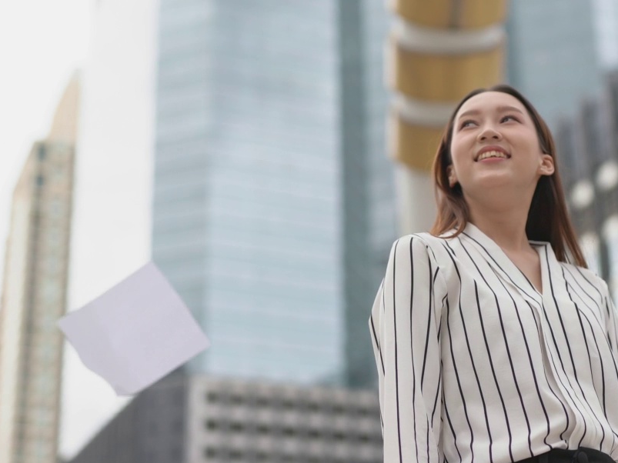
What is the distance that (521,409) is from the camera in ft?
7.87

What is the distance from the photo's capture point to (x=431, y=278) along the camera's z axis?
102 inches

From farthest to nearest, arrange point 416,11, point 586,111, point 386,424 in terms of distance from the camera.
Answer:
point 586,111, point 416,11, point 386,424

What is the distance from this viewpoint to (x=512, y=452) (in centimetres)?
231

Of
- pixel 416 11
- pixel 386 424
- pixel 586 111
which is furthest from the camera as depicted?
pixel 586 111

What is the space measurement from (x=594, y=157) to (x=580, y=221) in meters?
4.25

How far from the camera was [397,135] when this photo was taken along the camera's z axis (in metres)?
7.92

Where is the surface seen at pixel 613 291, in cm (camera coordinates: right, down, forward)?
(1827, 362, 6663)

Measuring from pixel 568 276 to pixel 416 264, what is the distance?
0.48m

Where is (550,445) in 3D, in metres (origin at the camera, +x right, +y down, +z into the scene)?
(0.50, 0.45, 2.31)

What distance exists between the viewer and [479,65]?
754 centimetres

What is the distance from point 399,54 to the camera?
749 cm

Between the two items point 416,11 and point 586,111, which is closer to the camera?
point 416,11

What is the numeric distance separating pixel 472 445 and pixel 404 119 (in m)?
5.53

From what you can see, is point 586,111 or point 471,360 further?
point 586,111

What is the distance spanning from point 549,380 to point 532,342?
92 mm

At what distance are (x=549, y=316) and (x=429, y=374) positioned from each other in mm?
326

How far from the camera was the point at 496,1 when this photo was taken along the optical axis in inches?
283

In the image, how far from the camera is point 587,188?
67366 millimetres

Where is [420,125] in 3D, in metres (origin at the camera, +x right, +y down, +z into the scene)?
(0.77, -0.73, 7.72)

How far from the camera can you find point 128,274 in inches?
143

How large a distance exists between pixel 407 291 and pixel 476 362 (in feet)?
0.75

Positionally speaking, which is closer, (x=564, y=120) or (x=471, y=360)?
(x=471, y=360)
